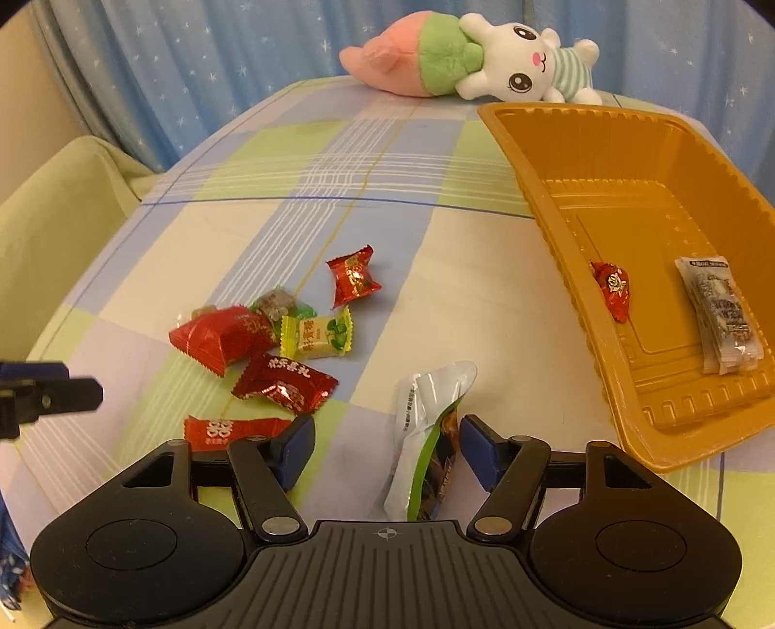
Query: Could you estimate how far the plush bunny near 526,66 is from the camera? Measure in millimetres.
Result: Approximately 321 mm
Query: Could you estimate how far the red foil candy near 289,383 is from the camera? Measure in millimetres.
Result: Approximately 187 mm
Query: Could you estimate how far the orange tray near 633,190 is from the camera? Measure in millimetres.
Result: Approximately 249 mm
